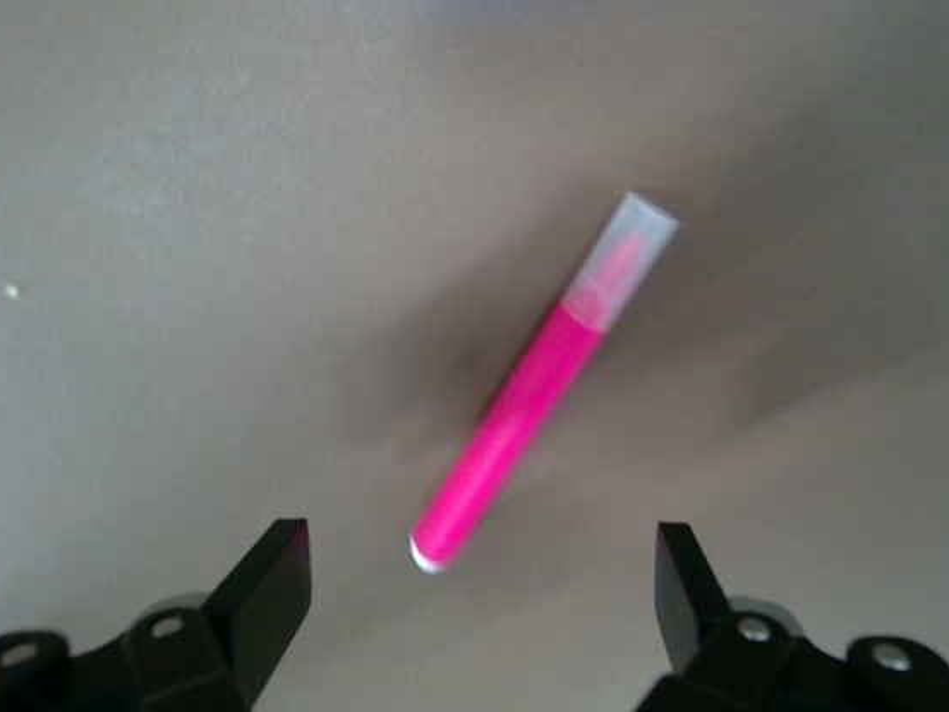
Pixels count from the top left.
Going by the picture from the wrist, should the gripper shift up or shift down to point at the magenta pen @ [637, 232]?

up

